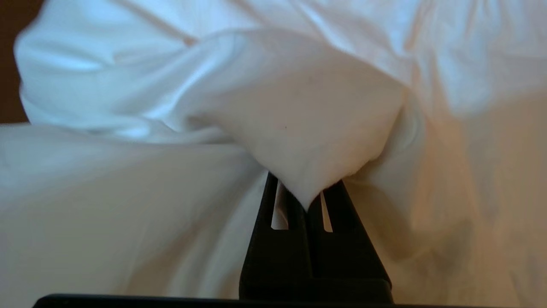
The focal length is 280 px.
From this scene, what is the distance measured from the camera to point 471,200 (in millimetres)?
259

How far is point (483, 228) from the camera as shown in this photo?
0.25m

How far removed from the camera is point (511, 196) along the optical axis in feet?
0.91

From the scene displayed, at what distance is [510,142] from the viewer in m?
0.30

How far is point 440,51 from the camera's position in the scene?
1.029 feet

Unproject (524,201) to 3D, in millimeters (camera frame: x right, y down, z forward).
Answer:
(253, 44, 279)

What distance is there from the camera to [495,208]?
0.27 meters

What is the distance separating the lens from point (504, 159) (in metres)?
0.29

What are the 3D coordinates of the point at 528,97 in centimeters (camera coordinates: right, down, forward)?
(30.4, -7.2, 32.9)

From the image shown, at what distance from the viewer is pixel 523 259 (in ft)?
0.84

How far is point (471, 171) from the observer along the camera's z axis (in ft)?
0.90
